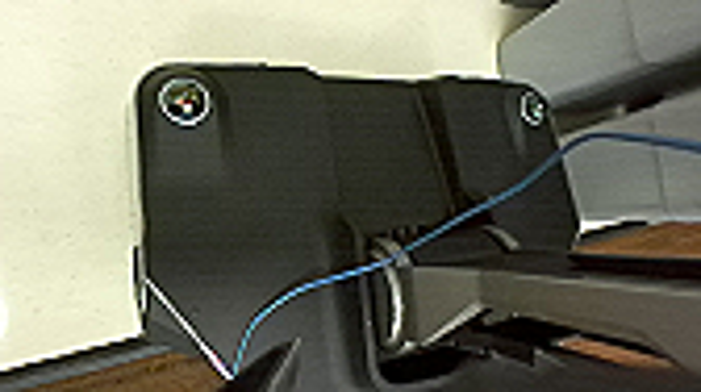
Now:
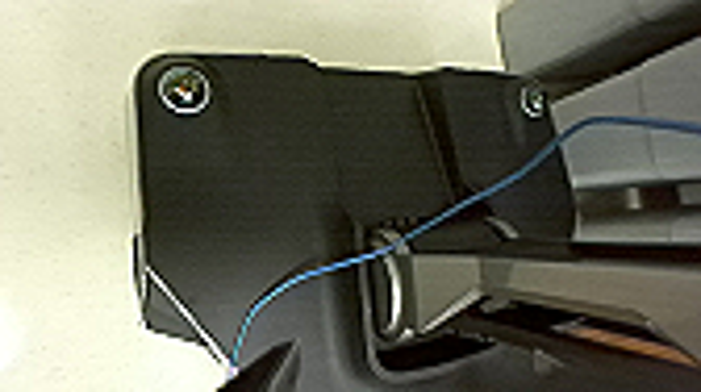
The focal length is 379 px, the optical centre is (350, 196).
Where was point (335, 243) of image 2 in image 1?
[336, 254]
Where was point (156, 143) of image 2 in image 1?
[156, 155]
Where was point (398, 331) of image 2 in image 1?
[398, 344]
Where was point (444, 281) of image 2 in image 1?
[445, 294]
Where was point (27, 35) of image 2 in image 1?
[28, 46]
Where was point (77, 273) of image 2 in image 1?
[77, 283]
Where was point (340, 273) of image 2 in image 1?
[339, 285]
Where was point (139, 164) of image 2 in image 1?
[139, 176]
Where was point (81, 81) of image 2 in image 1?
[82, 91]
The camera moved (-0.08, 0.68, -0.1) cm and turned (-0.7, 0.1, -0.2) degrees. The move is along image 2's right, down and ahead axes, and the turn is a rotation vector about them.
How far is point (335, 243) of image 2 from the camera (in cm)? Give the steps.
Same point in image 1: (336, 254)
Lens distortion: small
With the camera's turn undone = (336, 254) rotated by (0.7, -0.1, 0.2) degrees = (335, 249)
Parallax in y = 249 - 243 = 6 px, too small to triangulate
Depth ≈ 44.3 cm
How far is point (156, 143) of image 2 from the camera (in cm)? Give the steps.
Same point in image 1: (156, 155)
Lens distortion: small
With the camera's turn undone = (156, 155) rotated by (0.7, -0.1, 0.2) degrees = (155, 150)
Parallax in y = 150 - 143 = 7 px, too small to triangulate
Depth ≈ 41.5 cm
